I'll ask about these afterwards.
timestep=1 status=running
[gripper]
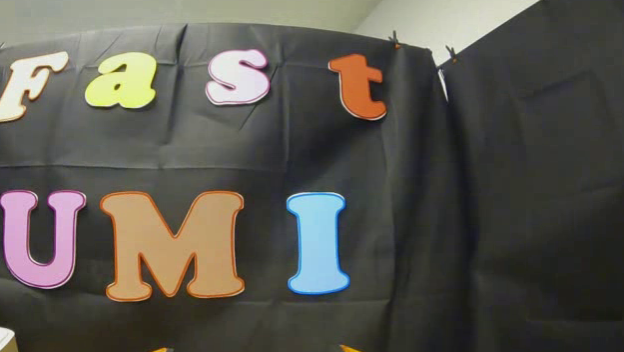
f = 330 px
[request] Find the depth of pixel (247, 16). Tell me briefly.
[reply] It's about 2058 mm away.
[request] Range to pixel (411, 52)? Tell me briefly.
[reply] 1286 mm or so.
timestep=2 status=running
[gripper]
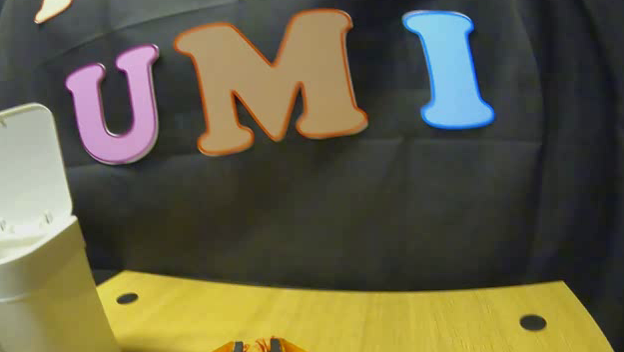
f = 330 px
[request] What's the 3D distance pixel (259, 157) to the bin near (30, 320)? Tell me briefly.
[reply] I get 540 mm.
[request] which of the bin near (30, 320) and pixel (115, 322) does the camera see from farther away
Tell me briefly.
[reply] Looks like pixel (115, 322).
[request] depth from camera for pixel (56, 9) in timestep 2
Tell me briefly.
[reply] That's 593 mm.
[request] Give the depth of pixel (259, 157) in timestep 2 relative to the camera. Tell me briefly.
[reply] Somewhere near 675 mm.
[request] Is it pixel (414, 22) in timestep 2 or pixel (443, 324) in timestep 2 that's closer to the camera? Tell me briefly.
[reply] It's pixel (443, 324) in timestep 2.
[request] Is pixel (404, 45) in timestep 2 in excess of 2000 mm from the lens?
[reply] Nope
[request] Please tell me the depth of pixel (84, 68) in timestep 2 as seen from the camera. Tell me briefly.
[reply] The depth is 637 mm.
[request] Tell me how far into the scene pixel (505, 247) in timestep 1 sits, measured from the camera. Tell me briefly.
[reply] It's roughly 849 mm from the lens.
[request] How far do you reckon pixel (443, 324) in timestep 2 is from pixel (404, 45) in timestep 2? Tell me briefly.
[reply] Approximately 604 mm.
